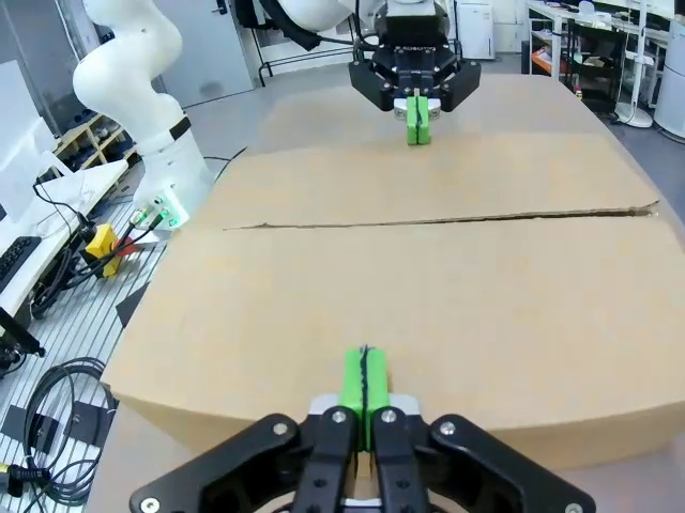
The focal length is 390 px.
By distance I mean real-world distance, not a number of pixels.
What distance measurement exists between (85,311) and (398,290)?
0.671 metres

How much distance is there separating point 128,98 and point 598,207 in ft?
2.087

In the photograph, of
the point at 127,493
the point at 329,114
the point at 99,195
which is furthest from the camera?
the point at 99,195

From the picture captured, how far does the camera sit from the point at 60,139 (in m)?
2.217

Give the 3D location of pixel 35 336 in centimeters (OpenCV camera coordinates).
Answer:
(-63.0, 14.3, 59.2)

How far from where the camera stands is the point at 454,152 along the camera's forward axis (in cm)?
28.5

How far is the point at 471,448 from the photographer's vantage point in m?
0.096

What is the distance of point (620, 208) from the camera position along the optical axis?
0.208m

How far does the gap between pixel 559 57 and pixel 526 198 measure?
106.61 inches

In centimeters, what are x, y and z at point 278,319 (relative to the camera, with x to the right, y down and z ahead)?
(-3.4, 2.8, 20.0)

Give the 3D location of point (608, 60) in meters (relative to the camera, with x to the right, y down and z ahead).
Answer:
(1.844, -1.436, 1.916)

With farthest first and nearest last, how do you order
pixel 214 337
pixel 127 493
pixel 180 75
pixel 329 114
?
pixel 180 75 → pixel 329 114 → pixel 127 493 → pixel 214 337

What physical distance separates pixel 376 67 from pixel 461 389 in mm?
296

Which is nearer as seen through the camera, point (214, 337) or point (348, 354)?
point (348, 354)

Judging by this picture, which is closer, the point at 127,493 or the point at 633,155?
the point at 127,493

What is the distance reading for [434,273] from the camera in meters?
0.203

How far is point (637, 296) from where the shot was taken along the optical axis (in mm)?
164

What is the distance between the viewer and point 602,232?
0.654 feet

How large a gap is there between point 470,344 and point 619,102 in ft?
10.374

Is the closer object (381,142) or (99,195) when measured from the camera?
(381,142)

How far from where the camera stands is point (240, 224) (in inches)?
10.42

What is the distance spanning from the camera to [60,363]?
20.87 inches

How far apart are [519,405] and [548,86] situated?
70.2cm
